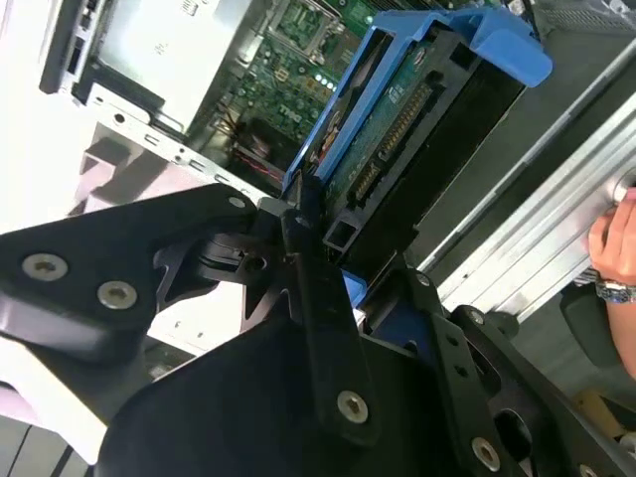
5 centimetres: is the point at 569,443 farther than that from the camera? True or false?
True
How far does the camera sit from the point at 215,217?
Close to 4.1 inches.
